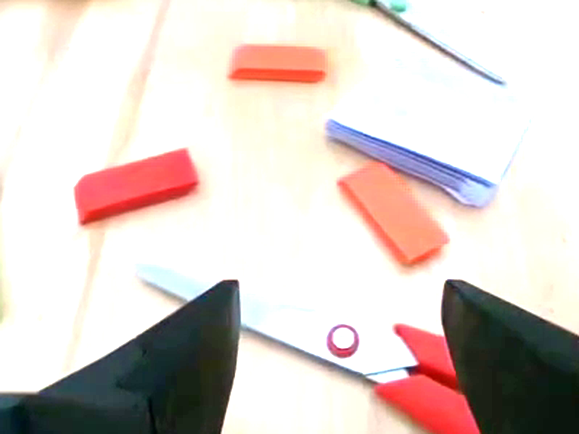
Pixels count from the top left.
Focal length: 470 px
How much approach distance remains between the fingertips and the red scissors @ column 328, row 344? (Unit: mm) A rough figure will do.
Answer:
Approximately 33 millimeters
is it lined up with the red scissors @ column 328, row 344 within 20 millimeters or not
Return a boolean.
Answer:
False
